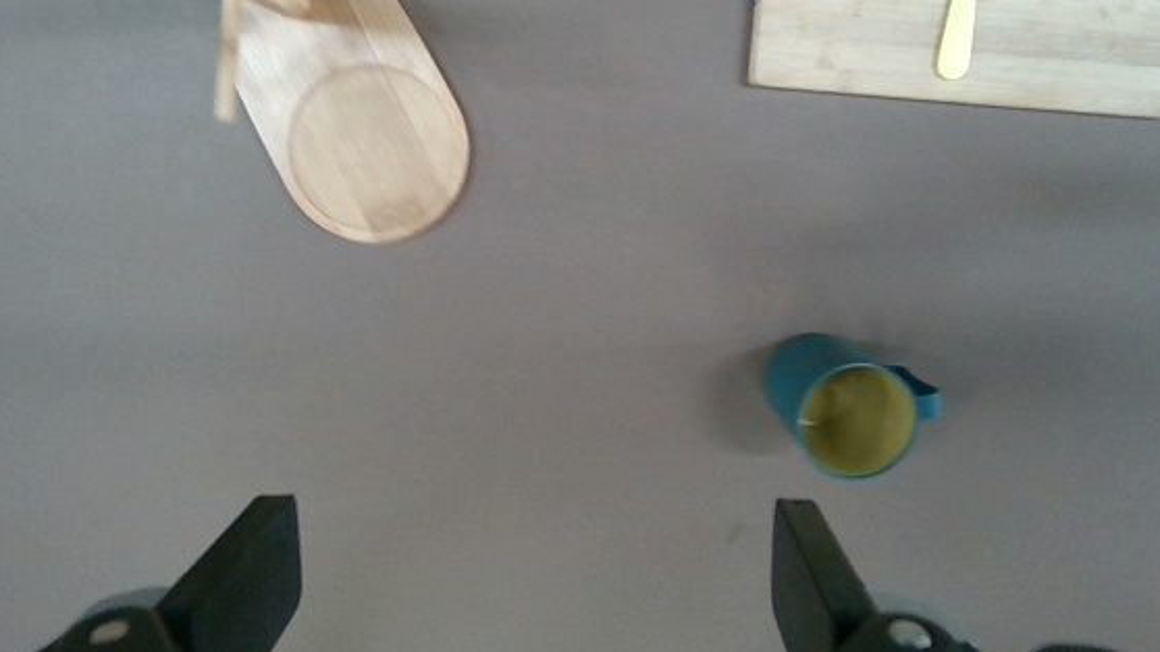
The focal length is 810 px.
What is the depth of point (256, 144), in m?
0.589
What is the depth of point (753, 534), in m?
0.642
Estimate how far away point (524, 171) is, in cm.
59.9
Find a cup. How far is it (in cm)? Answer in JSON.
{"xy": [855, 410], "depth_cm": 59.1}
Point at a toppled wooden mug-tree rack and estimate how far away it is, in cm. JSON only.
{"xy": [352, 106], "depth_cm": 57.8}
